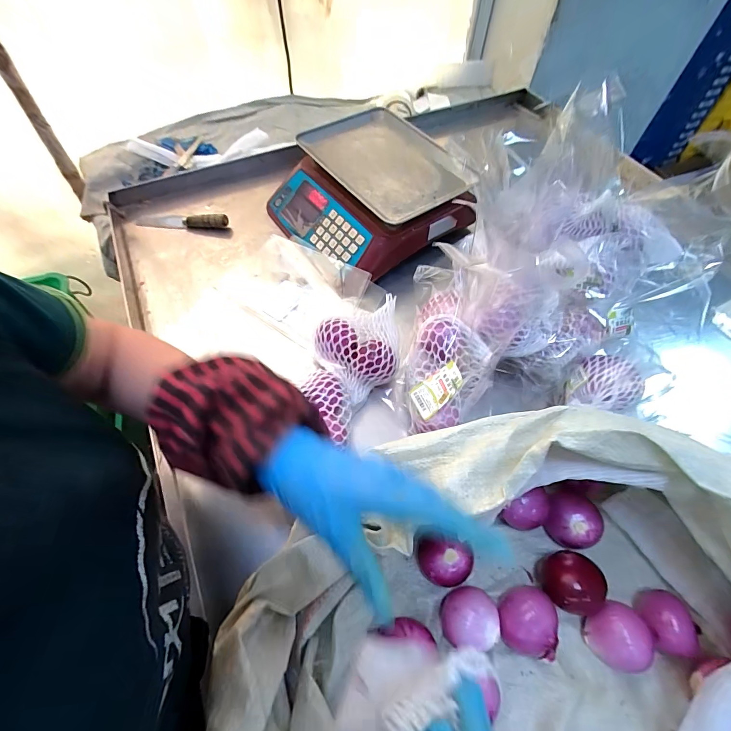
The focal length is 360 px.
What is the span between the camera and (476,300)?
1.723 feet

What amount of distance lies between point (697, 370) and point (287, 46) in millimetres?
1292

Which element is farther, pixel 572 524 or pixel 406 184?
pixel 406 184

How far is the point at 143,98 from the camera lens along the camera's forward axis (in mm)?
1046

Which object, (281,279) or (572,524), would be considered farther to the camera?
(281,279)

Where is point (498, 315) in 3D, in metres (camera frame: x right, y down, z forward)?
(0.190, -0.072, 0.516)

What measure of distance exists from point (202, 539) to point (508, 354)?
58.8 centimetres

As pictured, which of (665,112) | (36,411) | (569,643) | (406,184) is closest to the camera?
(36,411)

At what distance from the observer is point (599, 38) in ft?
3.416

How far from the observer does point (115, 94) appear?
0.994 meters

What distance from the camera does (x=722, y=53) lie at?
1.233 m

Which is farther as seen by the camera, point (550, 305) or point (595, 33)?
point (595, 33)

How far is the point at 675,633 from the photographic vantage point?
0.393m

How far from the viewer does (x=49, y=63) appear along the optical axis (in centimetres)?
82.3

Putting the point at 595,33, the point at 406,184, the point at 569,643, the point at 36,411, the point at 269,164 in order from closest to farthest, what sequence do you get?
the point at 36,411
the point at 569,643
the point at 406,184
the point at 269,164
the point at 595,33

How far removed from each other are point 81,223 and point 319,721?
4.104 ft

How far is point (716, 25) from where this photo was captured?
1.131m

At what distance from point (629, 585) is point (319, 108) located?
1285 mm

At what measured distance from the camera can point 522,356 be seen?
0.549 meters

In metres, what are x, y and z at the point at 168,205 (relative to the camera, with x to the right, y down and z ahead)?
(-0.432, -0.351, 0.791)

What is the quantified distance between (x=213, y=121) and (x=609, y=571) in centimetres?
126.4

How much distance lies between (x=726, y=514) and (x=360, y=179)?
69.5 centimetres

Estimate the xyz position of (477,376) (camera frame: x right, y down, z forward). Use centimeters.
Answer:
(15.9, 1.6, 51.3)
